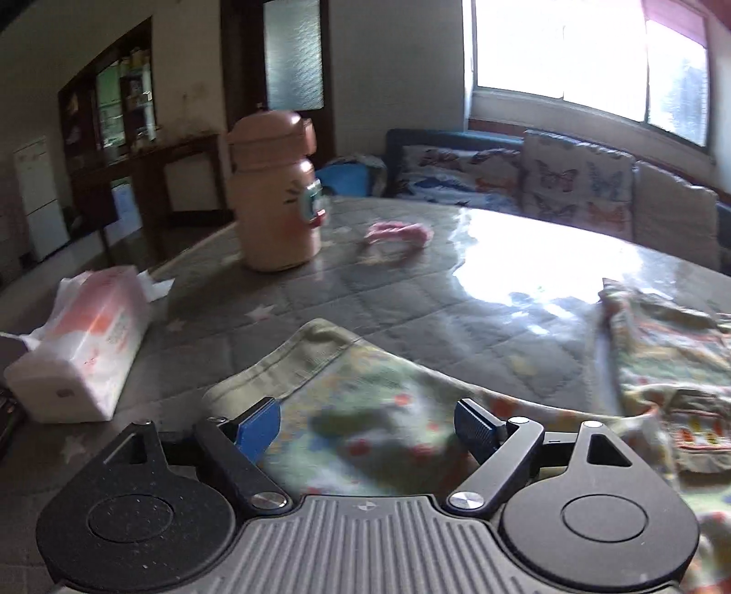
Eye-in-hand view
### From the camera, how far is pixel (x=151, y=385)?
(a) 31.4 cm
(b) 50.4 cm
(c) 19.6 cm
c

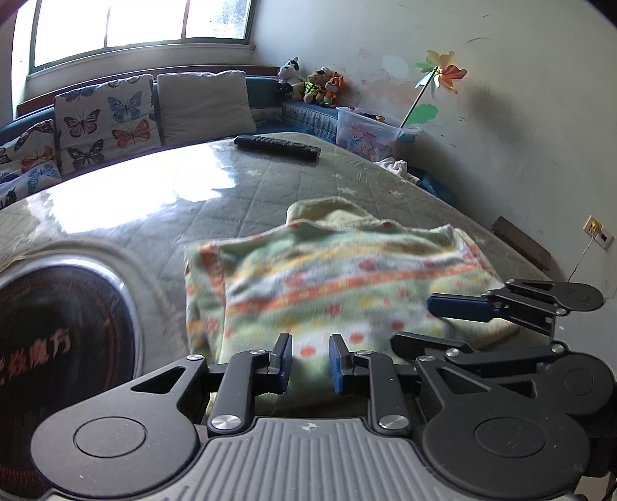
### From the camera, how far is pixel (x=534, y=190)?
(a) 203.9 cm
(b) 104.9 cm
b

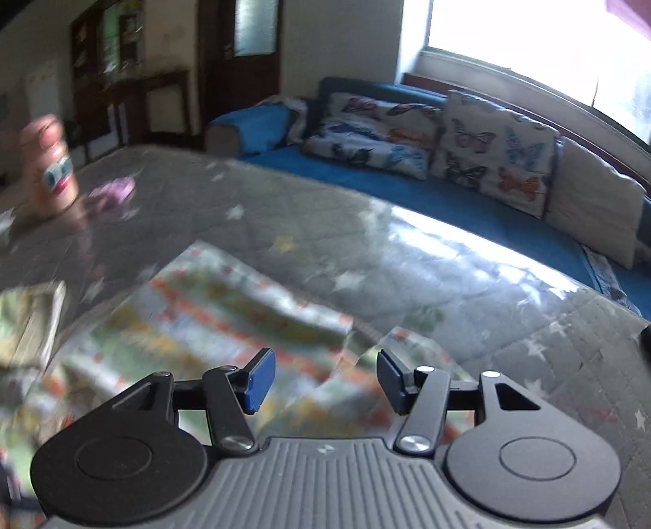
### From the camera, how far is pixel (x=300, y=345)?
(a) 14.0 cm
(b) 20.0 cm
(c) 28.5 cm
b

